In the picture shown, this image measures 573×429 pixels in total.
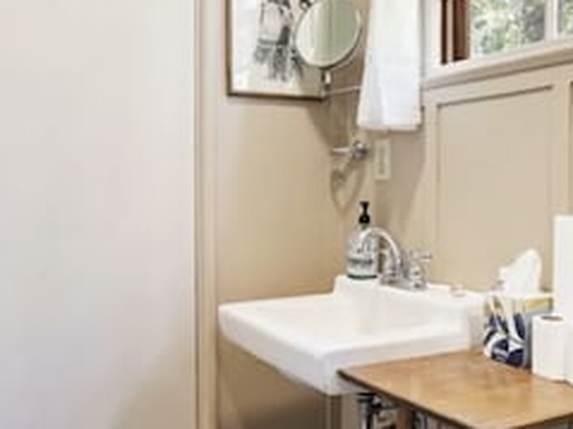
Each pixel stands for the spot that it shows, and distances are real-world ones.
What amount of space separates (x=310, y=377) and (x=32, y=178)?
2.73 ft

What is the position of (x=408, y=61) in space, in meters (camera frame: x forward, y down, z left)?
(1.70, -0.38, -0.31)

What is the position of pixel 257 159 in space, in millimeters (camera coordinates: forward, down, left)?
(1891, -152, 72)

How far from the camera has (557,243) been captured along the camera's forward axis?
128 centimetres

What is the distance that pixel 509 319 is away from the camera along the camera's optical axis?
1285mm

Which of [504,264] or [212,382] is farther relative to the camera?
[212,382]

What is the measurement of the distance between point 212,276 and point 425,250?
1.85 ft

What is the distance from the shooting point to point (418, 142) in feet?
5.72

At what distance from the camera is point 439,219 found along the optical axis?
1670mm

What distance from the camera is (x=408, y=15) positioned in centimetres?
170

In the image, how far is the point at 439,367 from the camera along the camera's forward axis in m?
1.25

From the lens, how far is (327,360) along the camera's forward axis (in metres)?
1.21

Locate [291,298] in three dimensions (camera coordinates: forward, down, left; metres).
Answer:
(1.85, 0.23, -0.02)

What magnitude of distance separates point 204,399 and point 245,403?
5.0 inches

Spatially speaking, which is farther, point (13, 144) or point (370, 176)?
point (370, 176)

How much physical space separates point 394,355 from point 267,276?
2.24 feet

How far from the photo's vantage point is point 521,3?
1537mm

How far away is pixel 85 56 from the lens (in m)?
1.68

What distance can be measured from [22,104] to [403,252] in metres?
0.99

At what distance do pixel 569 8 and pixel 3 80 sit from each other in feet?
4.12
